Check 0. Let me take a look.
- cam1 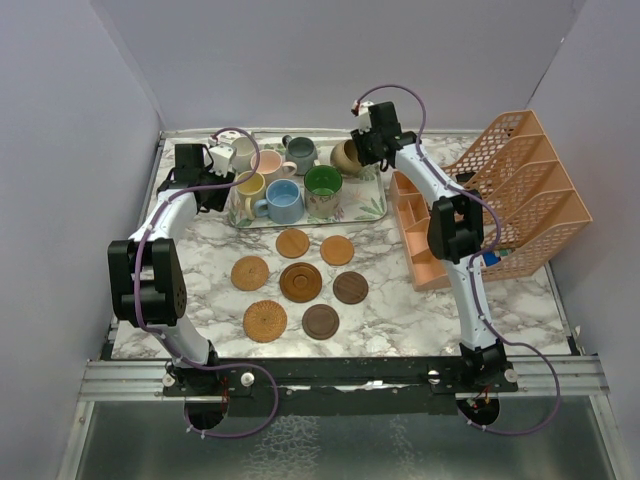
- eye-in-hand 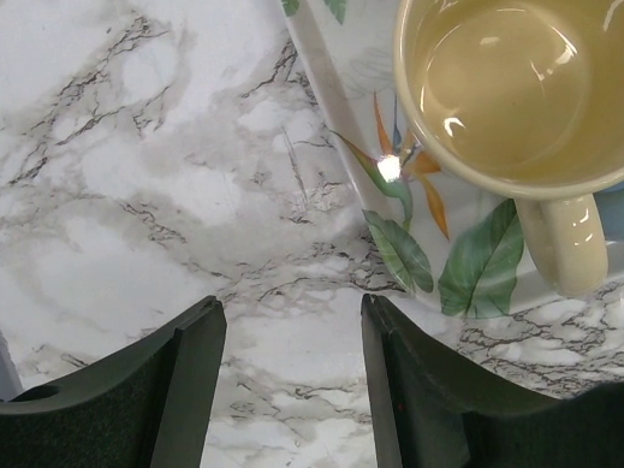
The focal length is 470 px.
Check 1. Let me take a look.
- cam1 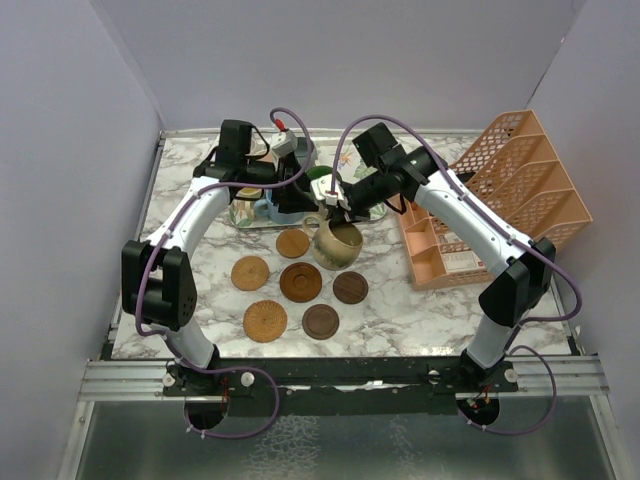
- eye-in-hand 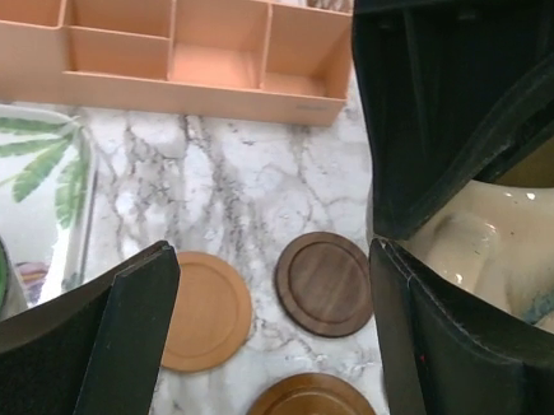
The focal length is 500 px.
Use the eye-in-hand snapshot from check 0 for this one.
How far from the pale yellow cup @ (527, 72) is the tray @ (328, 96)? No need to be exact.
Measured point to point, the tray @ (328, 96) and the pale yellow cup @ (527, 72) are 9 cm apart.
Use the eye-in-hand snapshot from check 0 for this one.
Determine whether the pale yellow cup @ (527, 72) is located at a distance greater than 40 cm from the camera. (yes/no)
No.
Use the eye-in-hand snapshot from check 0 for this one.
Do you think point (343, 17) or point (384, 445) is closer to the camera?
Of point (343, 17) and point (384, 445), the one in front from the camera's view is point (384, 445).
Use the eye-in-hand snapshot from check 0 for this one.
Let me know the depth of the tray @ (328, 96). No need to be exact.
Relative to the camera, the tray @ (328, 96) sits at a depth of 22 cm.
